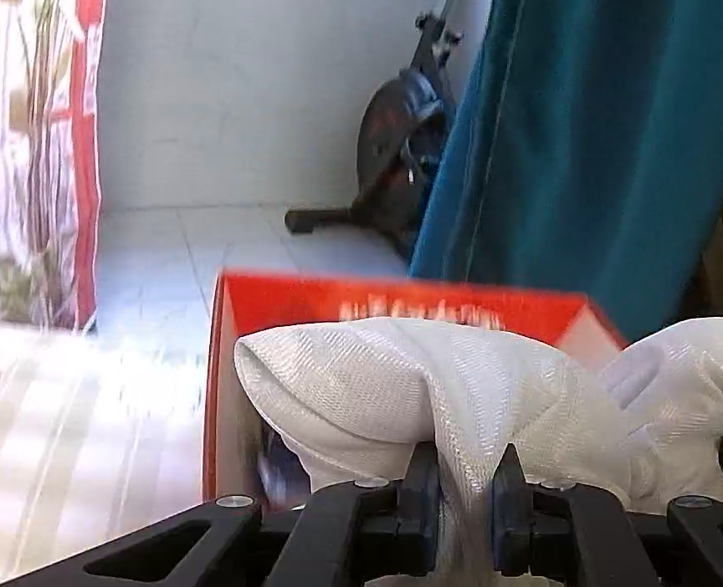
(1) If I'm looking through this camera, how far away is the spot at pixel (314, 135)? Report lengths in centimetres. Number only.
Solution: 209.0
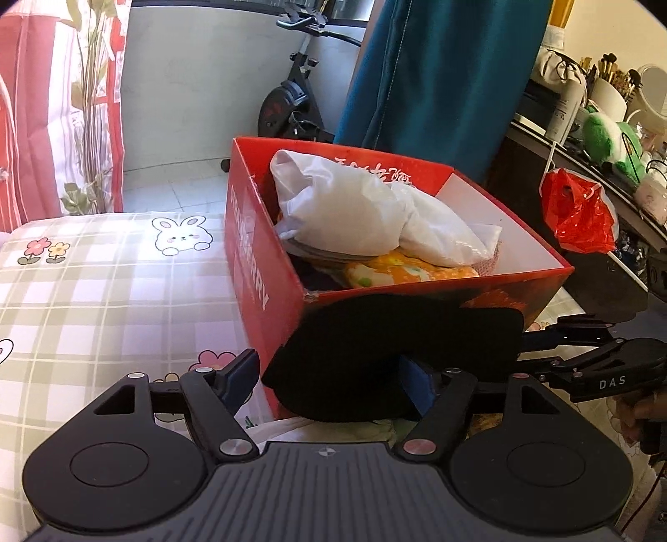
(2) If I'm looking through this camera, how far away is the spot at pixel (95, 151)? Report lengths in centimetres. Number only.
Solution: 53.2
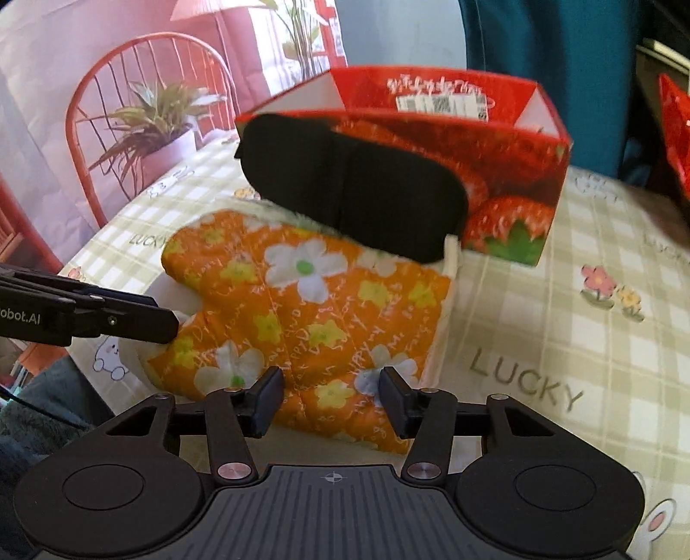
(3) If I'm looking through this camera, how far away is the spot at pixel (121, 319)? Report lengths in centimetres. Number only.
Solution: 16.6
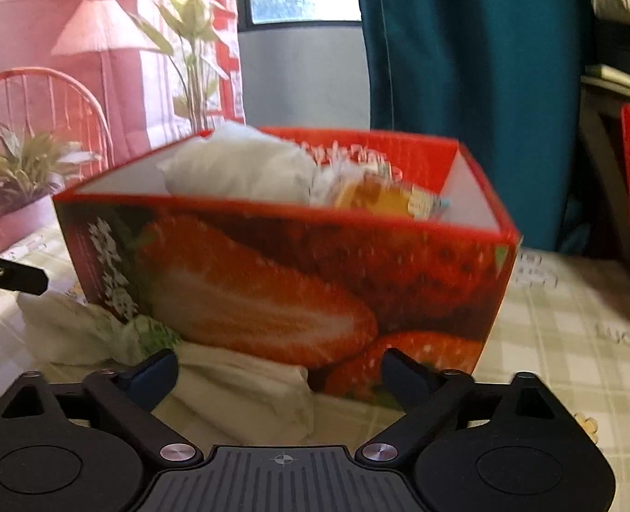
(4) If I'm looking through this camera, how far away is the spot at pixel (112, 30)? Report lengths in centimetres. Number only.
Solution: 50.7
